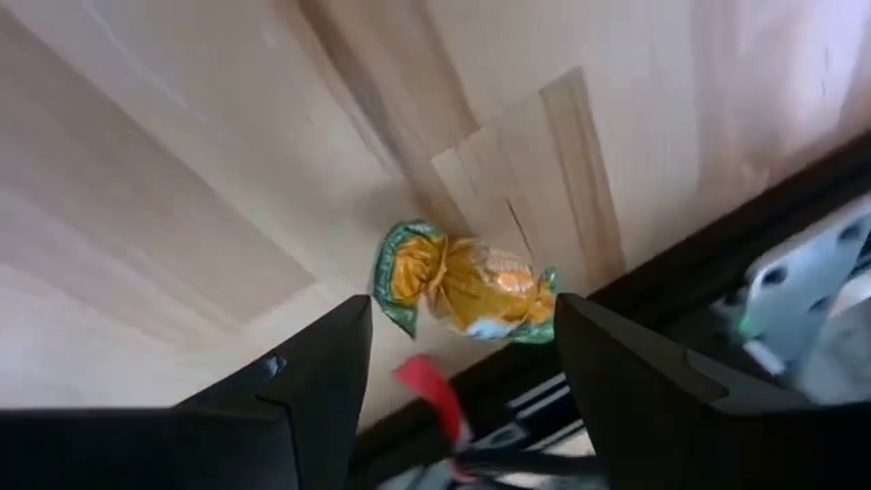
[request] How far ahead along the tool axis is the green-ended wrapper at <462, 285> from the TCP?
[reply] roughly 0.7 cm
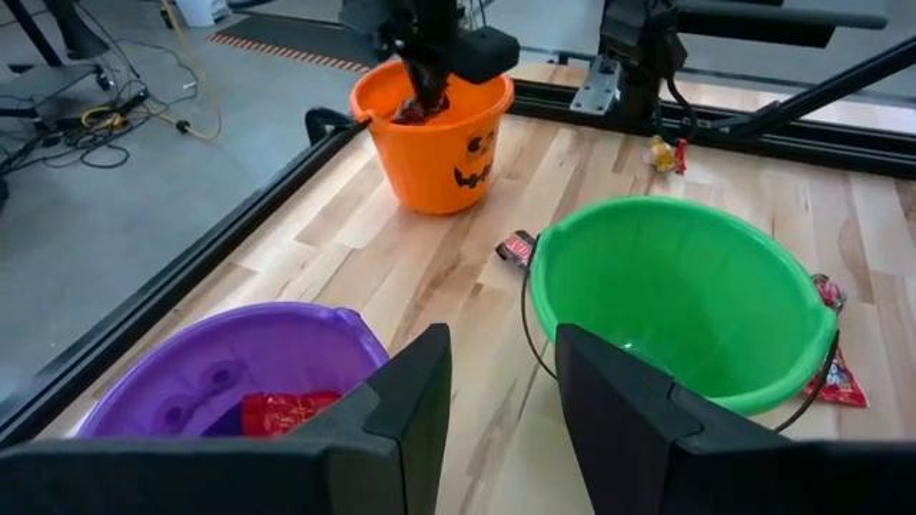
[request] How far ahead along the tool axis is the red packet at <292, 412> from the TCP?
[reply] roughly 17.3 cm
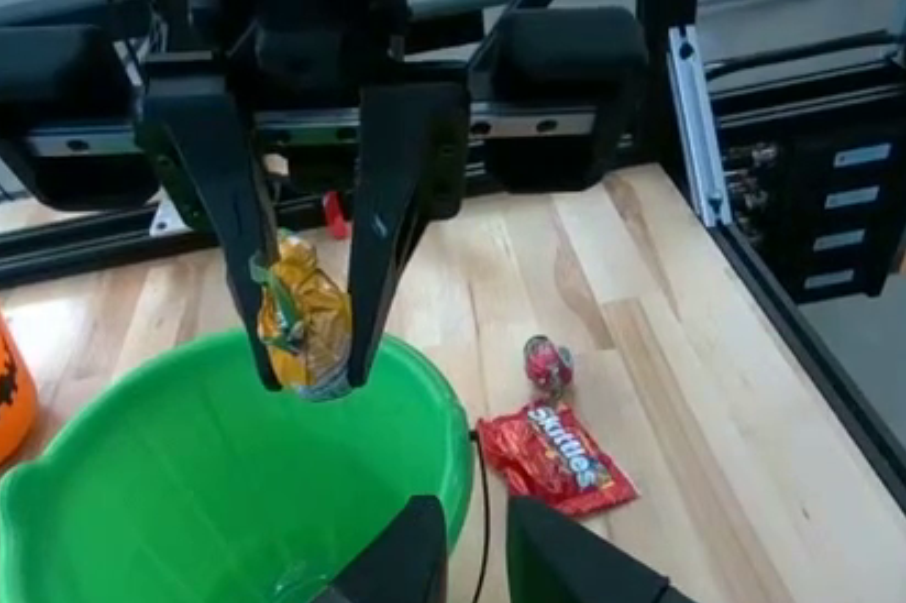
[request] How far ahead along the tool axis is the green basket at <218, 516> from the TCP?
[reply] roughly 20.2 cm
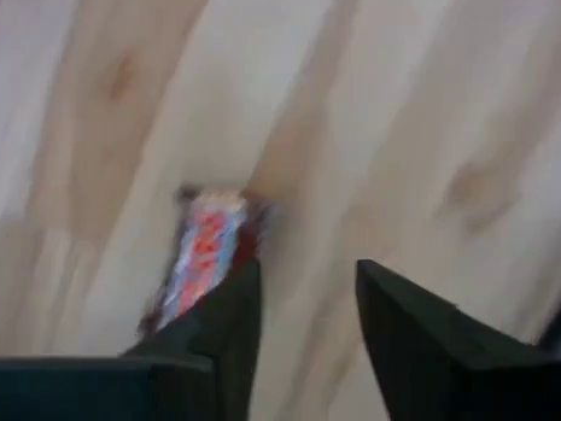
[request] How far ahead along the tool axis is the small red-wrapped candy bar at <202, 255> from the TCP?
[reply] roughly 4.8 cm
